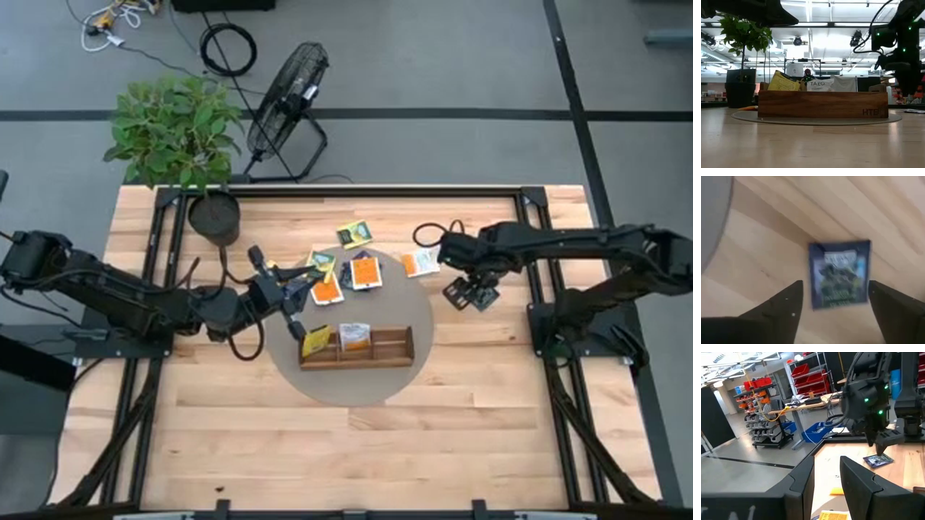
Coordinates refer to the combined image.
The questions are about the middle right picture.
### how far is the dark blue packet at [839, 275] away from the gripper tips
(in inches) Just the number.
2.0

